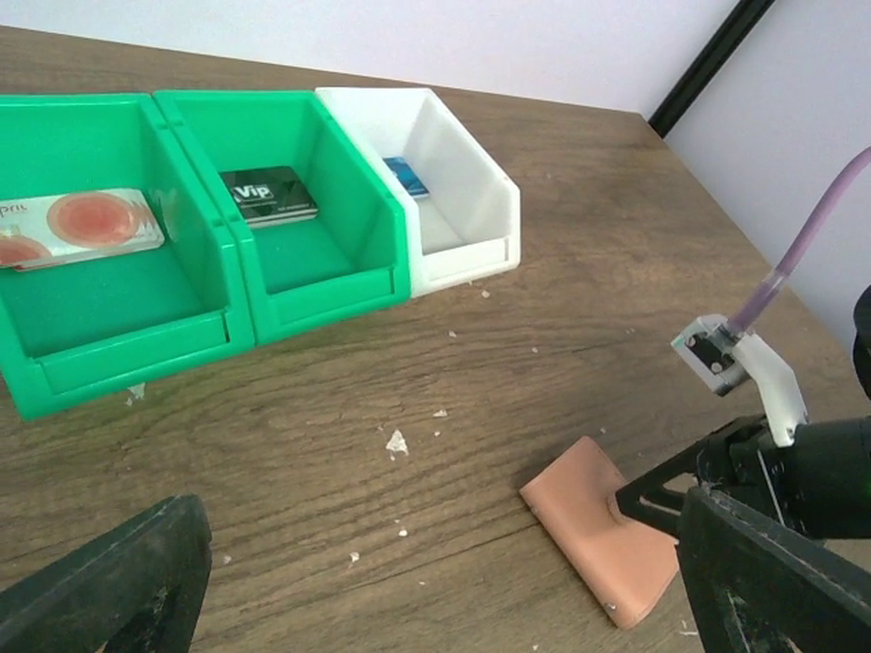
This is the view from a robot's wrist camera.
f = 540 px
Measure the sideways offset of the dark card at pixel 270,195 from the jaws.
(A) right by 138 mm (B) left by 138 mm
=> (B) left by 138 mm
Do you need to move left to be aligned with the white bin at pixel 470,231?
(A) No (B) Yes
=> (A) No
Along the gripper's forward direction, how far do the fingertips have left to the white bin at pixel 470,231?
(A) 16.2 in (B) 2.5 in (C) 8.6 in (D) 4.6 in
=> (A) 16.2 in
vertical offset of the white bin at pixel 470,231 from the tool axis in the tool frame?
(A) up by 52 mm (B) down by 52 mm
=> (B) down by 52 mm
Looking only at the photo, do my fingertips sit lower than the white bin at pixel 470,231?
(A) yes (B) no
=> (A) yes
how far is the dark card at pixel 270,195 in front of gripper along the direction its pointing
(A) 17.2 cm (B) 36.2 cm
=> (B) 36.2 cm
